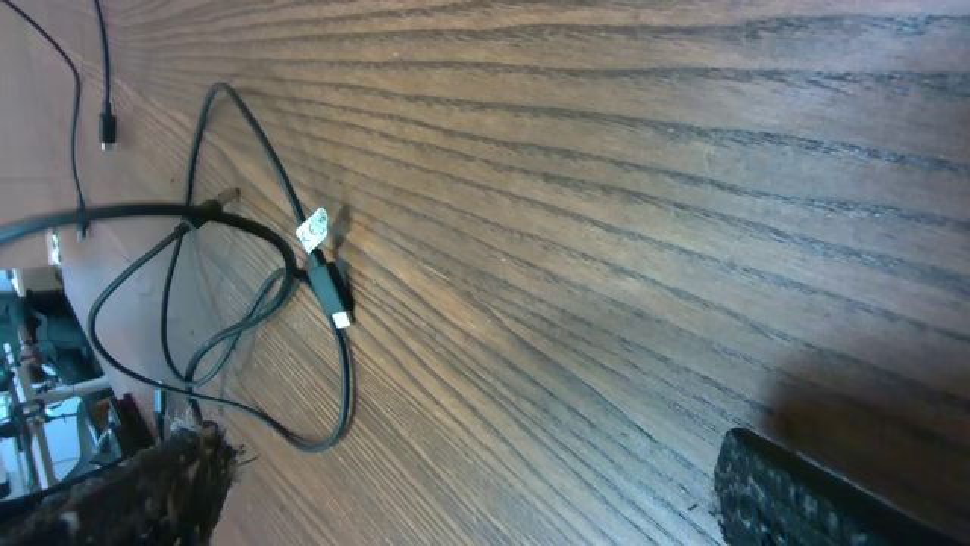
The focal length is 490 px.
How far away along the pointing direction is the small pale tag from the gripper fingertips? Answer in a sentence. The forward distance from the fingertips along the gripper's axis to the small pale tag is 0.120m.
How far left/right must the TCP travel to sit in line with the small pale tag? Answer in a sentence. The side-to-side move that centers the gripper on the small pale tag is 0.071m to the left.
